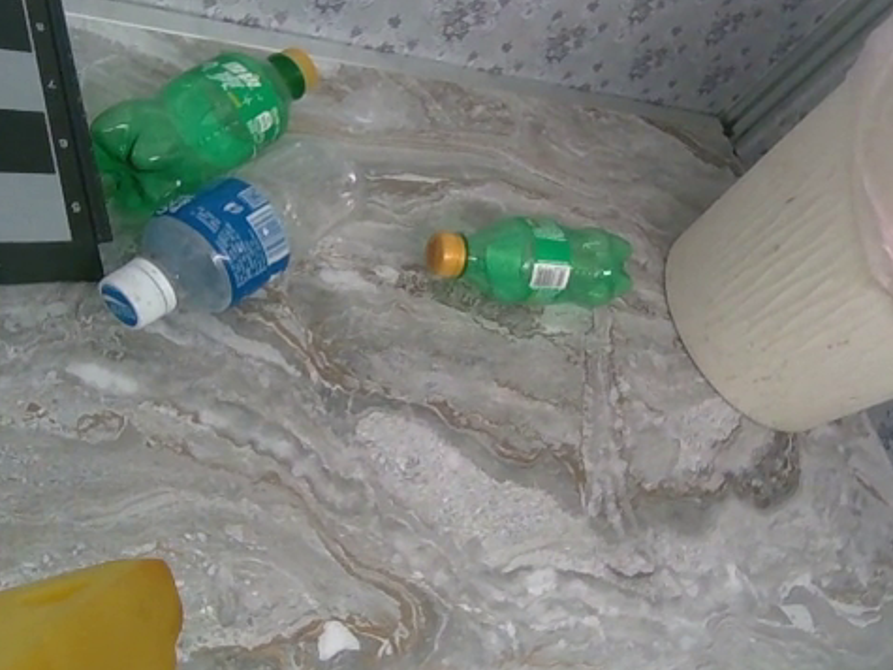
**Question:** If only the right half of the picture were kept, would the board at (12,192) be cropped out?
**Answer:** Yes.

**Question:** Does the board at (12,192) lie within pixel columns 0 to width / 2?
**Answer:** Yes.

